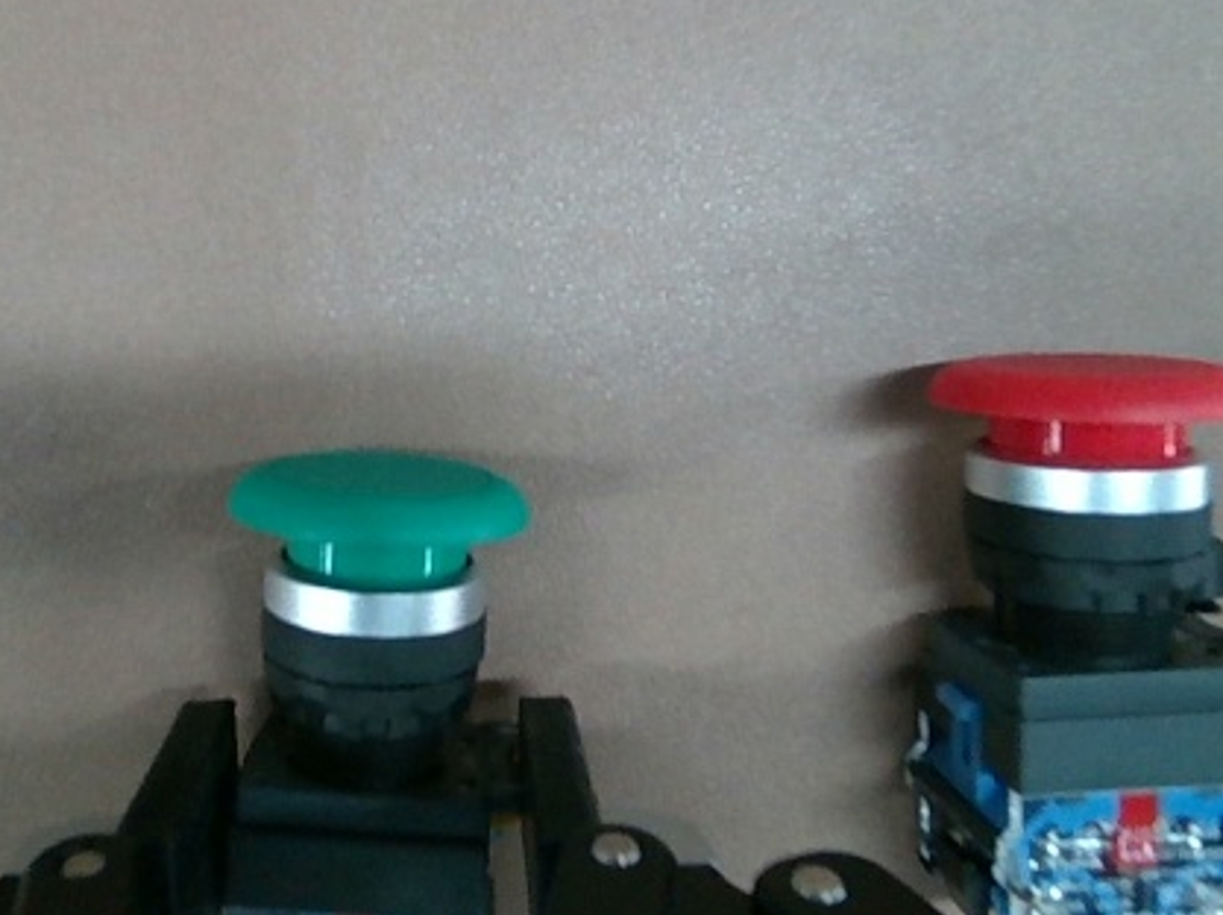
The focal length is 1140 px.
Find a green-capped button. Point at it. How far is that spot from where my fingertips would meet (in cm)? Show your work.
Where the fingertips would meet: pixel (375, 761), depth ≈ 16.4 cm
Green-capped button: pixel (379, 520), depth ≈ 13.4 cm
Ahead = object depth - fingertip depth = 13.4 - 16.4 = -3.0 cm
Right of the fingertips ≈ 0.3 cm
Down from the fingertips ≈ -3.9 cm
Total distance = sqrt(ahead^2 + right^2 + down^2) = sqrt((-3.0)^2 + 0.3^2 + (-3.9)^2) = 4.9 cm
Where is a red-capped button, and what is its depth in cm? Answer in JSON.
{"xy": [1066, 409], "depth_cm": 14.2}
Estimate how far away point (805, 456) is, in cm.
16.6
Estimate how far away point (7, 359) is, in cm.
16.3
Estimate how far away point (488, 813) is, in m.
0.138
